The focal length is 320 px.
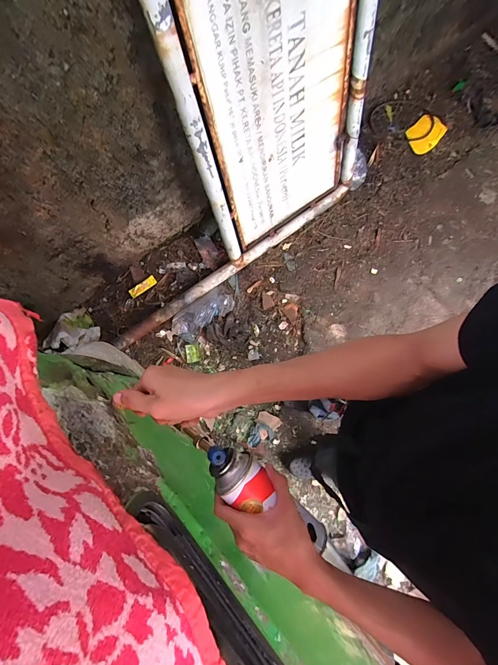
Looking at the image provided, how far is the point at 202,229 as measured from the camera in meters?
1.415

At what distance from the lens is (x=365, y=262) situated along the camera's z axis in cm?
144.6

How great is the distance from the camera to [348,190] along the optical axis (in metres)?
1.442

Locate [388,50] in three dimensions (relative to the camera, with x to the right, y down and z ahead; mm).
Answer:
(566, -1140, 1308)

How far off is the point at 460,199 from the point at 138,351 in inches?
63.13

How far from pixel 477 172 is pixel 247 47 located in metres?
1.278

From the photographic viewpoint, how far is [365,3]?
0.870m

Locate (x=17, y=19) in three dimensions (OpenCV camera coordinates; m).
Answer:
(-0.421, -0.569, 0.588)

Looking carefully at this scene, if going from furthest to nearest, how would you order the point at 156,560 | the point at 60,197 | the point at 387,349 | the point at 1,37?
the point at 60,197
the point at 1,37
the point at 387,349
the point at 156,560

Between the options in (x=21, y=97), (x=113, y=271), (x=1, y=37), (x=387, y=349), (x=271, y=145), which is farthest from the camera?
(x=113, y=271)

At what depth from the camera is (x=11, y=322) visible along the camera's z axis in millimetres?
339

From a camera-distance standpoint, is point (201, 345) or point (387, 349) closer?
point (387, 349)

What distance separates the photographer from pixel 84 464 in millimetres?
330

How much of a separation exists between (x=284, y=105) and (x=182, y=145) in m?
0.345

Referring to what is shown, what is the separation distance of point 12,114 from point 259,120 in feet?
2.087

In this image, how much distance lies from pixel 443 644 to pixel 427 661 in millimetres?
24

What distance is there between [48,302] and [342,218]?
1286mm

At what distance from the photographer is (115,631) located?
0.775ft

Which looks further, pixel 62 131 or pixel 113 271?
pixel 113 271

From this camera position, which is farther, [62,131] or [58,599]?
[62,131]

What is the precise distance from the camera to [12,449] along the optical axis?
0.282 meters

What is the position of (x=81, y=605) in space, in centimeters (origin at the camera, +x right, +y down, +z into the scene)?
(-11.8, 19.2, 22.7)

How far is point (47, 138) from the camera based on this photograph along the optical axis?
77.7cm
